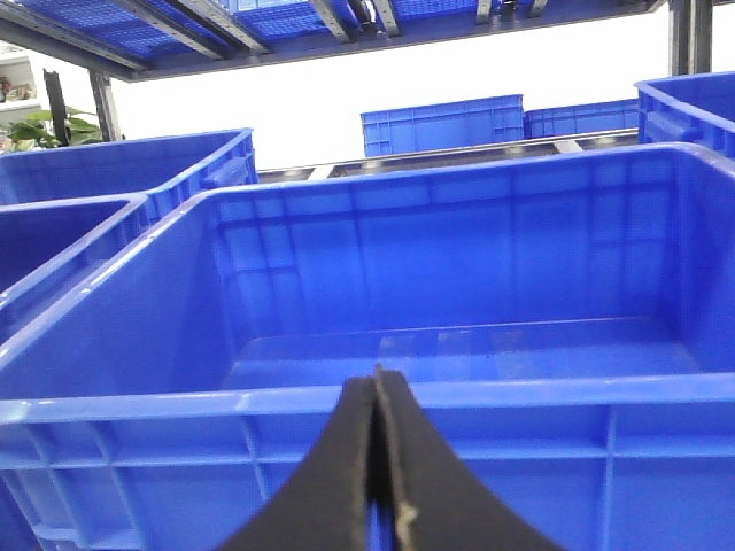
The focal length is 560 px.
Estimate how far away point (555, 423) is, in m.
0.211
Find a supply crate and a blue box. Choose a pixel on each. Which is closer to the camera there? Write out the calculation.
Supply crate: pixel (41, 172), depth ≈ 90.2 cm
Blue box: pixel (490, 119), depth ≈ 148.2 cm
Comparison: 90.2 < 148.2
Closer to the camera: supply crate
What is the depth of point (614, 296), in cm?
51.5
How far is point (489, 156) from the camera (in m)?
1.142
